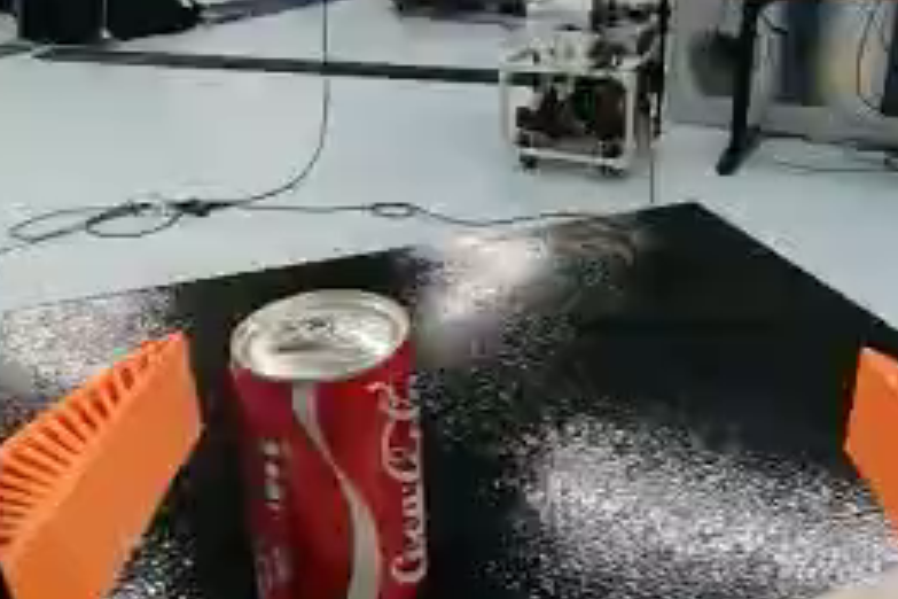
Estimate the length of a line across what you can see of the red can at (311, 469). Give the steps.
Actual size ≈ 6.6 cm
Edges: (244, 475), (422, 460)
Size in the image = √((422 - 244)² + (475 - 460)²) = 179 px
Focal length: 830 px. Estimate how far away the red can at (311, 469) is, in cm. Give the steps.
Depth = focal length × actual size / size in the image = 830 × 6.6 / 179 = 30.6 cm
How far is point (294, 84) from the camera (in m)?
4.286
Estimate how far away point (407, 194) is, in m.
2.836
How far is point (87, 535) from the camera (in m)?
0.135
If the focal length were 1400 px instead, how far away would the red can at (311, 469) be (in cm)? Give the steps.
Depth = focal length × actual size / size in the image = 1400 × 6.6 / 179 = 51.6 cm
